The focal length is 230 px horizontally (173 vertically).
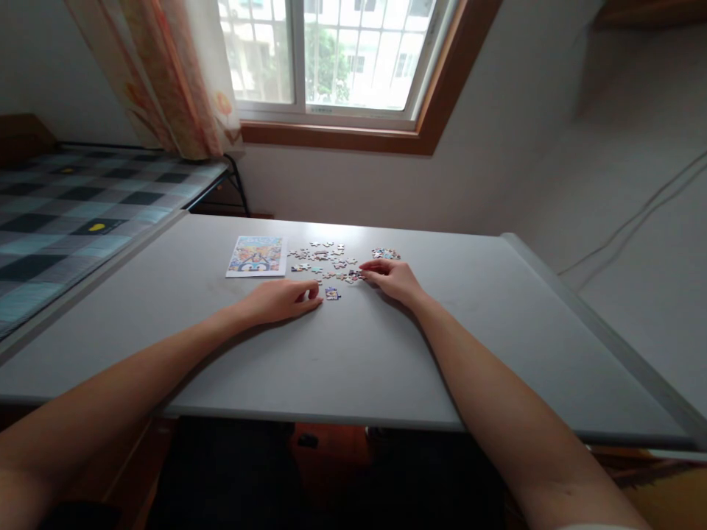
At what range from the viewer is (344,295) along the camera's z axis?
1.298 feet

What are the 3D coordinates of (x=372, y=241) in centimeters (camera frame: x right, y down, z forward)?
(4.0, -7.1, 52.8)

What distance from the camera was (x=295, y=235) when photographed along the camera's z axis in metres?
0.517

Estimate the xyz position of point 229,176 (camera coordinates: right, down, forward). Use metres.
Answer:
(-0.600, -0.568, 1.072)

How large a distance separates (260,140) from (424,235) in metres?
1.012

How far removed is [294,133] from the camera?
103.8 cm

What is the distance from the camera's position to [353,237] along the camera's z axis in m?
0.532

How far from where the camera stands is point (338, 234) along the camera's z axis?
21.20 inches

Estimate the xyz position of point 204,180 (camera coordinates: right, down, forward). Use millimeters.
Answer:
(-593, -446, 873)

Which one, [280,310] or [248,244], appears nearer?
[280,310]

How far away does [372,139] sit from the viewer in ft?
3.526

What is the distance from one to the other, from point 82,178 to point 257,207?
71.5cm

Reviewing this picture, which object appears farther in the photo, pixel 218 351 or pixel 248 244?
pixel 248 244

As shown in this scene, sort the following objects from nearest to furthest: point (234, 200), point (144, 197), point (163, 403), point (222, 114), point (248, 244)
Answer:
point (163, 403)
point (248, 244)
point (144, 197)
point (222, 114)
point (234, 200)

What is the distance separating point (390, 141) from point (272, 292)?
1.141 metres

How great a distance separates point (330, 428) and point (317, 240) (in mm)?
782

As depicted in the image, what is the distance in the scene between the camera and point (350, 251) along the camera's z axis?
19.32 inches

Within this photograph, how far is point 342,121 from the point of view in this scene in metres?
1.060

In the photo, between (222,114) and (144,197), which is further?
(222,114)

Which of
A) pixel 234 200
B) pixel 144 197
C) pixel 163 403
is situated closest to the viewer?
pixel 163 403

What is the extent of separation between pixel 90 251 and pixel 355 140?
1.118 metres

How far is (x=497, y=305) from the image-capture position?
1.361 feet

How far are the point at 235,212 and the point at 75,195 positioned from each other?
616mm
